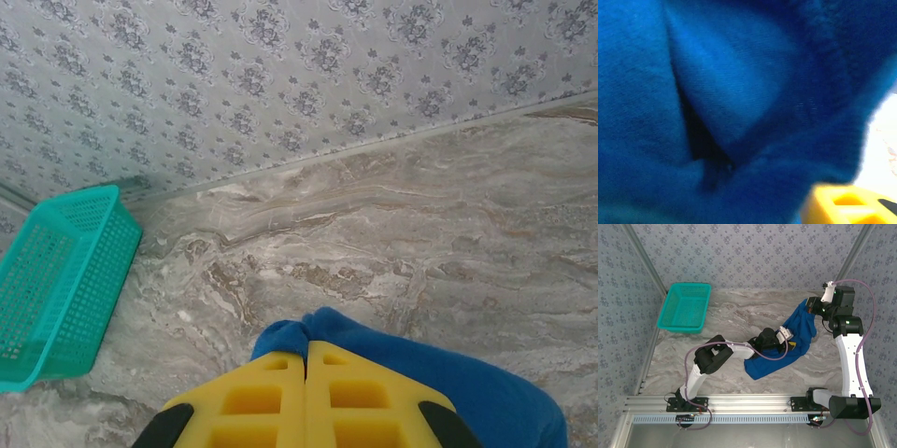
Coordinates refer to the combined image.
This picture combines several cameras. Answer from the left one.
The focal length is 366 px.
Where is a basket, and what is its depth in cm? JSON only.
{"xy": [55, 288], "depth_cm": 74.6}
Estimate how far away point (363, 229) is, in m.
0.517
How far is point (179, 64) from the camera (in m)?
0.512
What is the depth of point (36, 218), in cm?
74.0
